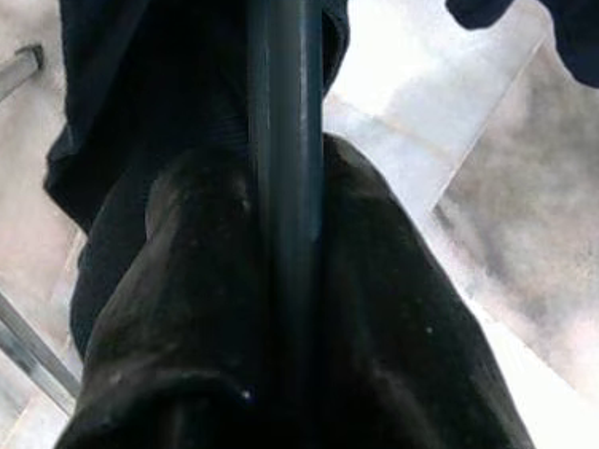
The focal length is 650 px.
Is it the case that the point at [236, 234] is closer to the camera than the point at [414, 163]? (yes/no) yes
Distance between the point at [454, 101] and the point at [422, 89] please 35 mm
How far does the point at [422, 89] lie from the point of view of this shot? 690 mm
